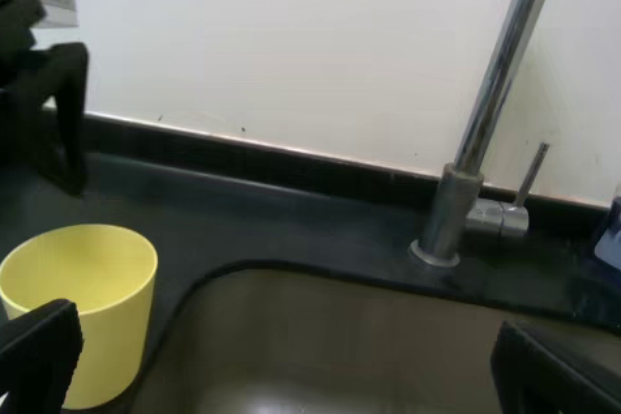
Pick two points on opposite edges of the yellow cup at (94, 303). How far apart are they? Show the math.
True size ~ 9.6 cm
Edge pixels: (48, 231), (137, 371)
Size in pixels = sqrt((137 - 48)**2 + (371 - 231)**2) = 166 px
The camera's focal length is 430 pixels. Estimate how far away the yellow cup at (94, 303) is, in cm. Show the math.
Depth = focal length * true size / size in pixels = 430 * 9.6 / 166 = 24.9 cm
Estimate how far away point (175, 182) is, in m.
0.474
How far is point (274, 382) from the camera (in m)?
0.316
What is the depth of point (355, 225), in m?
0.448
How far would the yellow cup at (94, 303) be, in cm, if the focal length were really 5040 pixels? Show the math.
Depth = focal length * true size / size in pixels = 5040 * 9.6 / 166 = 291.5 cm
